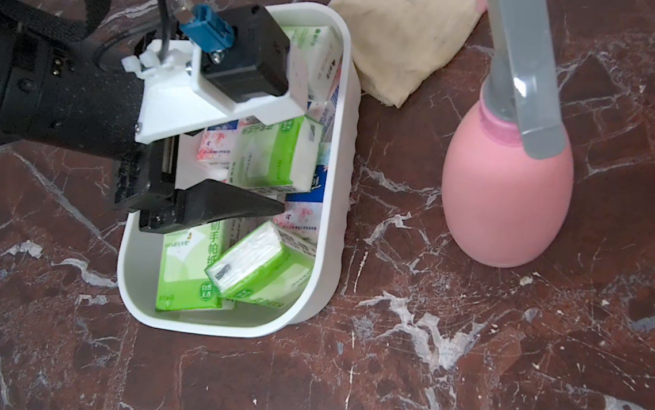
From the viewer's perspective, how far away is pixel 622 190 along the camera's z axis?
0.249 m

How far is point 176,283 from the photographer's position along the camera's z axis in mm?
302

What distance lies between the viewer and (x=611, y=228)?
245 millimetres

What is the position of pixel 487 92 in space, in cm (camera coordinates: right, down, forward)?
(6.6, -4.3, 15.0)

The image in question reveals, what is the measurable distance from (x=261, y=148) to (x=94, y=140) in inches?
4.15

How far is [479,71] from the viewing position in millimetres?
321

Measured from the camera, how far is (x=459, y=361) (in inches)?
10.31

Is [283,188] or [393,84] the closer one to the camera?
[283,188]

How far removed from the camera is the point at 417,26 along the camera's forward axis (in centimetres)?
34.8

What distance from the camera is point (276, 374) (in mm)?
314

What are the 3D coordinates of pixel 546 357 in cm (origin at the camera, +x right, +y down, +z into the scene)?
(14.9, 9.7, 24.0)

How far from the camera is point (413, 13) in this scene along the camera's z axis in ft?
1.163

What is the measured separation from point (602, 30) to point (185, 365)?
434 millimetres

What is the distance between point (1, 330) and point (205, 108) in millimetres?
367

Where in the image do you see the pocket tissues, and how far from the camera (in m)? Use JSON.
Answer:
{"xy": [252, 269], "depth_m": 0.260}

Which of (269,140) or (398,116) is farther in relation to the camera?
(398,116)

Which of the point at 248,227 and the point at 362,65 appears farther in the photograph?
the point at 362,65

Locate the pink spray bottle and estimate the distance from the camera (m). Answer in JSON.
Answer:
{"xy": [505, 196], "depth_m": 0.183}

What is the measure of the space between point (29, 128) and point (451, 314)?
0.262 metres
